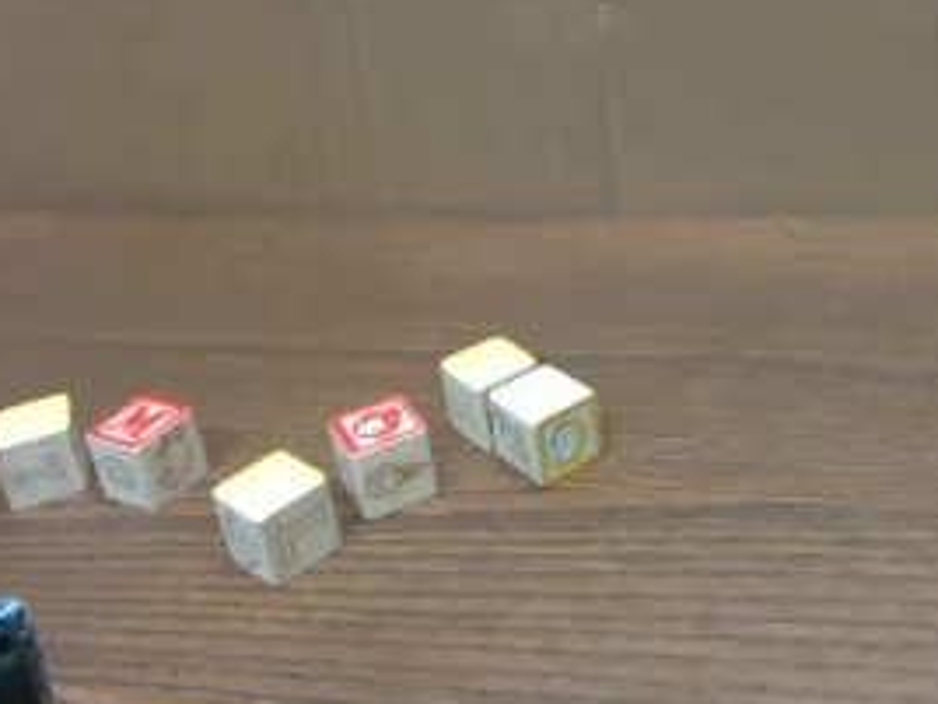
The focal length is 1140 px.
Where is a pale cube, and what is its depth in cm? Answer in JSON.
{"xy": [540, 408], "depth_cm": 42.7}
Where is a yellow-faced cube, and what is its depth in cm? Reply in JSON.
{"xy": [33, 439], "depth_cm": 44.4}
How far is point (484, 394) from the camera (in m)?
0.444
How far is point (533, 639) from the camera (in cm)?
36.0
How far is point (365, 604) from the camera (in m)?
0.383
